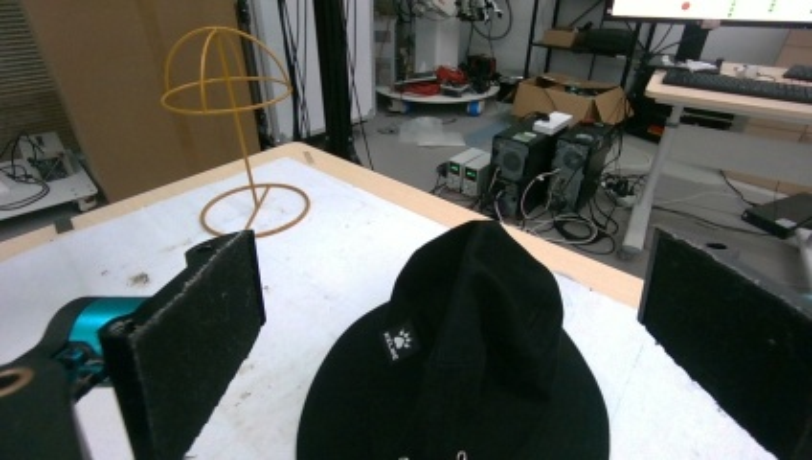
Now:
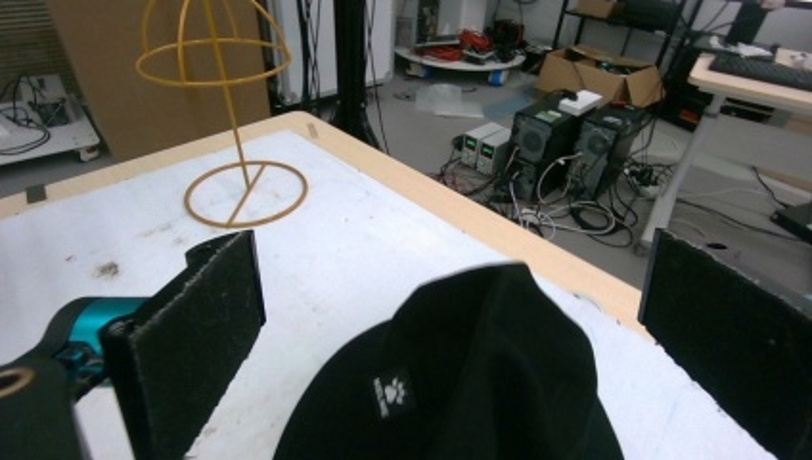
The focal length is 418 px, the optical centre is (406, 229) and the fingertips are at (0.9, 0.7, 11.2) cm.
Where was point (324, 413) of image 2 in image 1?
[343, 371]
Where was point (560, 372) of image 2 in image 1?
[532, 299]
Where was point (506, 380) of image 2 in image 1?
[487, 297]
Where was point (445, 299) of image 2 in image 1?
[436, 256]
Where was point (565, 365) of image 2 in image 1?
[536, 293]
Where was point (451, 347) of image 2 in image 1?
[444, 294]
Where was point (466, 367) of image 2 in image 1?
[455, 288]
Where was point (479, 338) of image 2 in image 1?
[464, 266]
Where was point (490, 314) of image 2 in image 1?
[471, 249]
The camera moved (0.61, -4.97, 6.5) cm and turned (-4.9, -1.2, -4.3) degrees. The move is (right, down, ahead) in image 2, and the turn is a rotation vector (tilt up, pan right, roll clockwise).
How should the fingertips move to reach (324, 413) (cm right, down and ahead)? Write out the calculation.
Match in image 1: (343, 371)
Lens distortion: small
Without the rotation = (343, 371) rotated by (4.9, 1.2, 4.3) degrees = (344, 327)
Shift in y = 327 − 413 = -86 px
Pixels from centre = 327 − 229 = 98 px
Depth = (focal length × move down − pixels from centre × move ahead) / shift = (418 × (-4.97) − 98 × 6.5) / (-86) = (-2077.46 − 637) / (-86) = -2714.46 / (-86) = 31.6 cm
Right of the camera = (x − centre x) × depth / focal length = (324 − 406) × 31.6 / 418 = -6.2 cm
Down from the camera = (y − centre y) × depth / focal length = (413 − 229) × 31.6 / 418 = 13.9 cm
Offset = (right, down, depth) − fingertips = (-6.2, 13.9, 31.6) − (0.9, 0.7, 11.2) = (-7.1, 13.2, 20.4) cm
Between the fingers? no
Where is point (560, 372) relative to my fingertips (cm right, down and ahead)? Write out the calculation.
Match in image 1: (532, 299)
Lens distortion: small
Without the rotation = (532, 299) rotated by (4.9, 1.2, 4.3) degrees = (536, 273)
Shift in y = 273 − 372 = -99 px
Pixels from centre = 273 − 229 = 44 px
Depth = (focal length × move down − pixels from centre × move ahead) / shift = (418 × (-4.97) − 44 × 6.5) / (-99) = (-2077.46 − 286) / (-99) = -2363.46 / (-99) = 23.9 cm
Right of the camera ≈ 8.9 cm
Down from the camera ≈ 8.3 cm
Offset = (right, down, depth) − fingertips = (8.9, 8.3, 23.9) − (0.9, 0.7, 11.2) = (8.0, 7.6, 12.7) cm
Between the fingers? no
